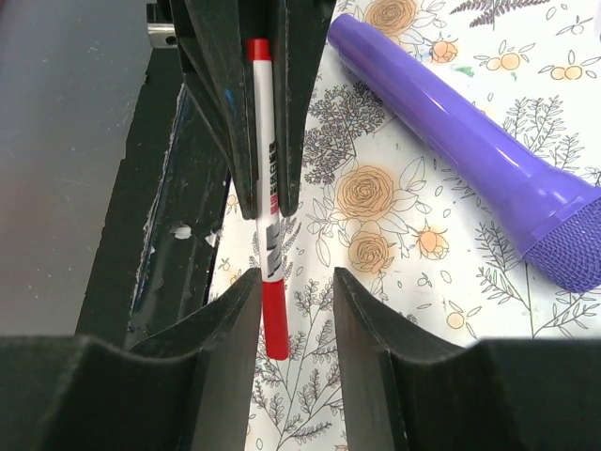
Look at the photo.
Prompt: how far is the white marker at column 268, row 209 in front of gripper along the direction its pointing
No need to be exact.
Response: 24 millimeters ahead.

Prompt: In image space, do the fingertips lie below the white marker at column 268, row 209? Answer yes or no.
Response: Yes.

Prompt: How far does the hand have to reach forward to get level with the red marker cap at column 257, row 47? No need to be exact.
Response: I'd say 58 millimeters.

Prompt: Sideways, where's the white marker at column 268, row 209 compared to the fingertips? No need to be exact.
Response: 12 millimeters to the left, approximately.

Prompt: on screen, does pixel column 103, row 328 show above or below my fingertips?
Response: Pixel column 103, row 328 appears below the fingertips in the photo.

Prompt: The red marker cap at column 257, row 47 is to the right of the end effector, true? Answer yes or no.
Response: No.

